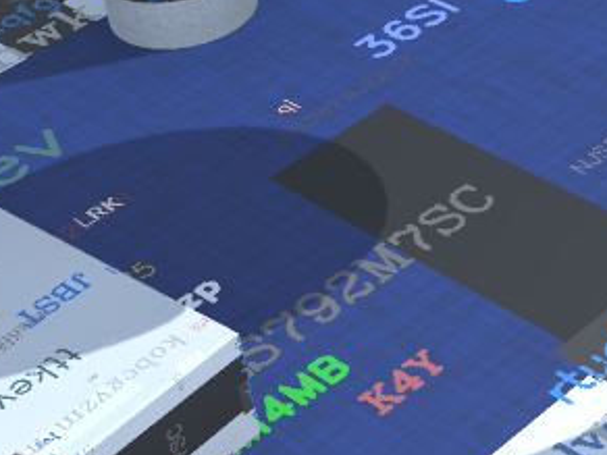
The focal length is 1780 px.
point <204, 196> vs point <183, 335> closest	point <183, 335>
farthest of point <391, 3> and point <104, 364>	point <391, 3>
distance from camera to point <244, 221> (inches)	17.2
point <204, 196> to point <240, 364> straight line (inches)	3.6
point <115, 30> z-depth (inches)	20.3
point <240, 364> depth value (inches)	14.3
